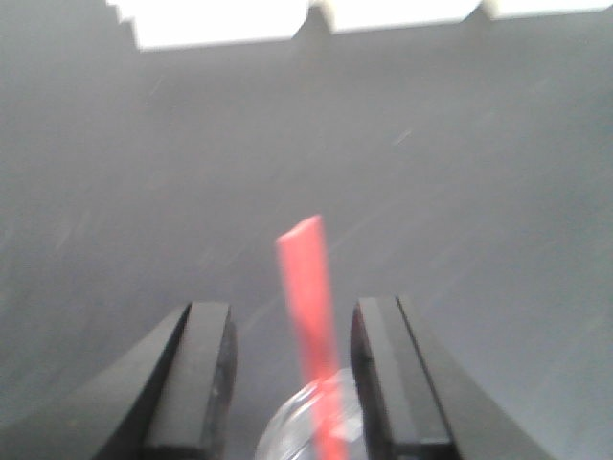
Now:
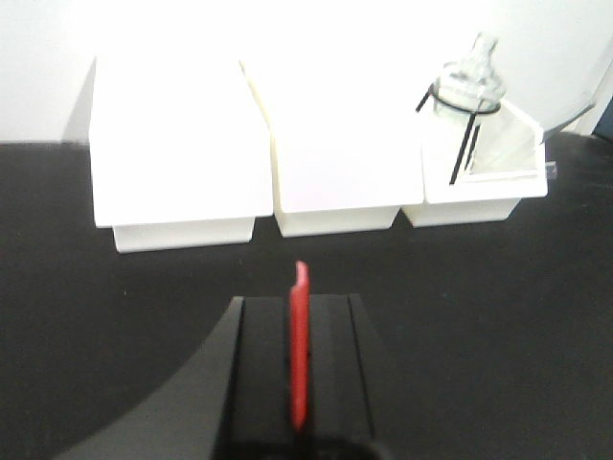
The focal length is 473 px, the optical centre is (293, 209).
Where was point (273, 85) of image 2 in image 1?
out of view
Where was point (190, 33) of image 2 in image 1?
out of view
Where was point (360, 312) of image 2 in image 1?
on the gripper
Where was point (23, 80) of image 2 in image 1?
out of view
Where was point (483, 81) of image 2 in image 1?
out of view
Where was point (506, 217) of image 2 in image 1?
[606, 6]
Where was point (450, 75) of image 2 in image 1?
out of view
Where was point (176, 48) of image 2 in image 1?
out of view
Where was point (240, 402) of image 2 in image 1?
on the gripper
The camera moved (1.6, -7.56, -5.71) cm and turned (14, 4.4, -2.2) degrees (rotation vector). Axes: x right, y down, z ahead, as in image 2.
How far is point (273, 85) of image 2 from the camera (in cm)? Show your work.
In image 1: out of view, so can't triangulate
Depth ≈ 59.7 cm
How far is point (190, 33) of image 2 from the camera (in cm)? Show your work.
In image 1: out of view, so can't triangulate
Depth ≈ 54.7 cm
